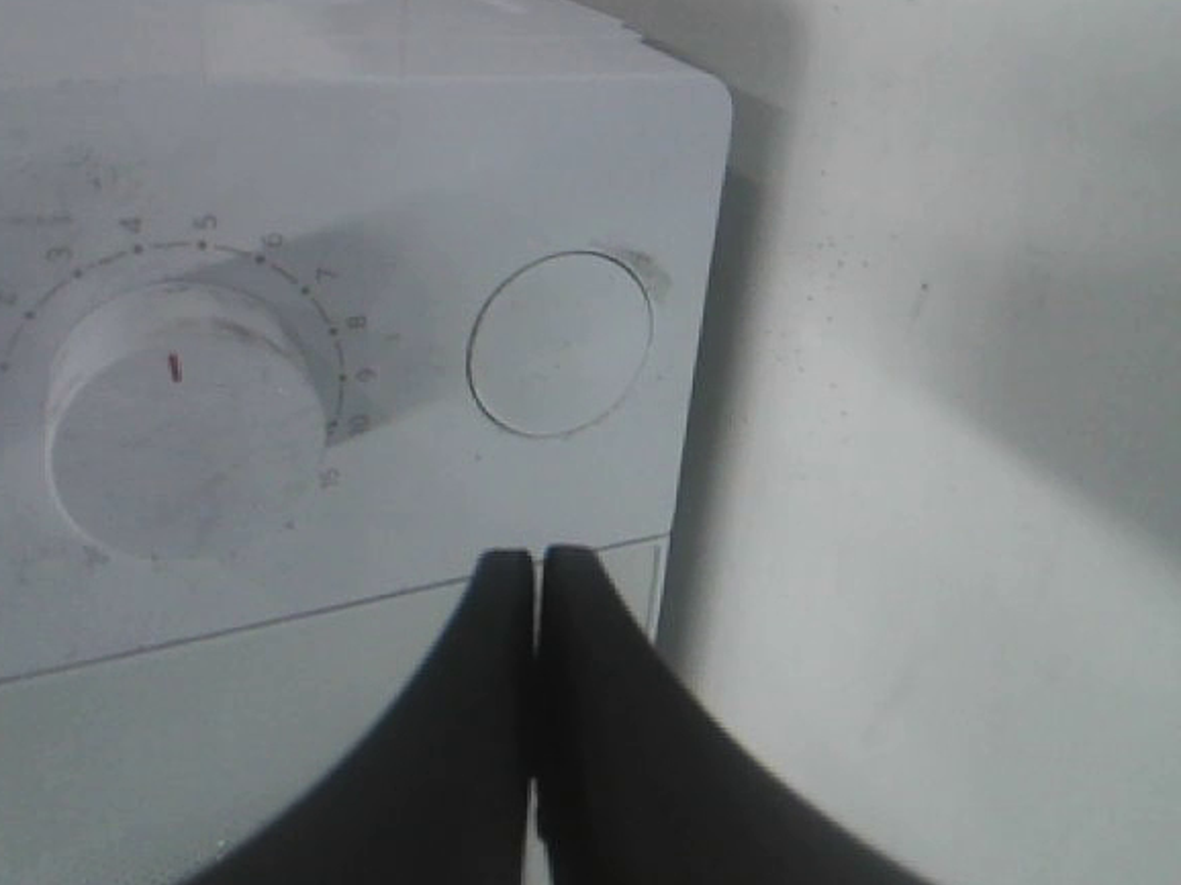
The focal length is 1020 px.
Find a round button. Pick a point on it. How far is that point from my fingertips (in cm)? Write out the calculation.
Where the fingertips would meet: pixel (528, 625), depth ≈ 12.0 cm
Round button: pixel (560, 336), depth ≈ 17.6 cm
Ahead = object depth − fingertip depth = 17.6 − 12.0 = 5.6 cm
Right of the fingertips ≈ 0.6 cm
Down from the fingertips ≈ -3.5 cm
Straight-line distance = √(ahead² + right² + down²) = √(5.6² + 0.6² + (-3.5)²) = 6.6 cm
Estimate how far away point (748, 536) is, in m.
0.212
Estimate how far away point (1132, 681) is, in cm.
13.3
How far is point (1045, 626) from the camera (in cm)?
14.5
